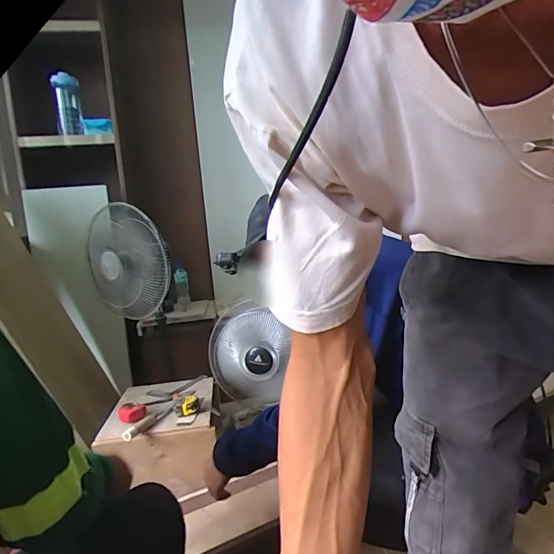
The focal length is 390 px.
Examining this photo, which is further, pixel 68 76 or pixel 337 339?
pixel 68 76

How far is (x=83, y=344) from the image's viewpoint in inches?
67.52

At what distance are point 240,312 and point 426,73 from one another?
1384 mm

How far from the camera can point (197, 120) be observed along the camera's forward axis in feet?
6.72

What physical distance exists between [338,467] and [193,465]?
2.986 ft

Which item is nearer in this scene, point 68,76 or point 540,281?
point 540,281

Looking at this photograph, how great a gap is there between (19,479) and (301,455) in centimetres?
39.8

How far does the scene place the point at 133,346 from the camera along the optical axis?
1689 millimetres

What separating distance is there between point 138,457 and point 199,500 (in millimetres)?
192

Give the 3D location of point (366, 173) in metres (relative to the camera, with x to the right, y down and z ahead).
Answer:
(0.060, -0.069, 0.261)

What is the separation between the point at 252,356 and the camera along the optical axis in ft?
4.76

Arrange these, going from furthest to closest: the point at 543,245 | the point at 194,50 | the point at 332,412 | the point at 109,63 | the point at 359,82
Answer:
the point at 194,50, the point at 109,63, the point at 332,412, the point at 543,245, the point at 359,82

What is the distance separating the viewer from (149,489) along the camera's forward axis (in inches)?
27.38

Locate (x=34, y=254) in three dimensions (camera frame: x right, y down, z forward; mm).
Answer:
(-881, -82, 1431)

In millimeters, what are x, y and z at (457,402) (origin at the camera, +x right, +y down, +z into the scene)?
(202, 141, 440)

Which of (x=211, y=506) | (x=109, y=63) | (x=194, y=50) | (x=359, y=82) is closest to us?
(x=359, y=82)

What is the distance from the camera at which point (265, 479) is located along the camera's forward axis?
40.97 inches

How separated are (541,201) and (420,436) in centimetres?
34.0

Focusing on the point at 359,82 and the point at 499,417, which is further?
the point at 499,417

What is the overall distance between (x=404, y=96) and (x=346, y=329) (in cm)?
18.2

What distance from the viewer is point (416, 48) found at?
0.631 feet

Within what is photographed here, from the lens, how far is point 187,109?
199.2 centimetres

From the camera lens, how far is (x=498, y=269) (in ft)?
1.41
